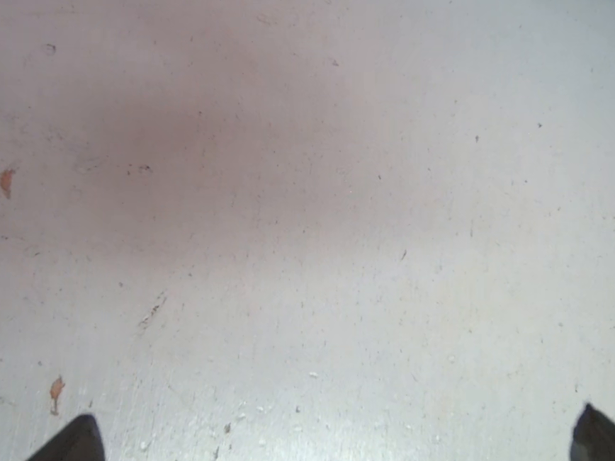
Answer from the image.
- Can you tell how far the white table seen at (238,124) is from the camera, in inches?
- I'd estimate 6.6 inches.
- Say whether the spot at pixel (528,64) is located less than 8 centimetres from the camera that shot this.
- no
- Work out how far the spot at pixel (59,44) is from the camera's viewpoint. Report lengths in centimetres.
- About 14.9 centimetres from the camera.
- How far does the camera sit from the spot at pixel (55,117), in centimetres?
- Maybe 15.1 centimetres.
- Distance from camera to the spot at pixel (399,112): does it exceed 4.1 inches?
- yes
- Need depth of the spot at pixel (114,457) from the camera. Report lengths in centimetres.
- That's 16.6 centimetres.
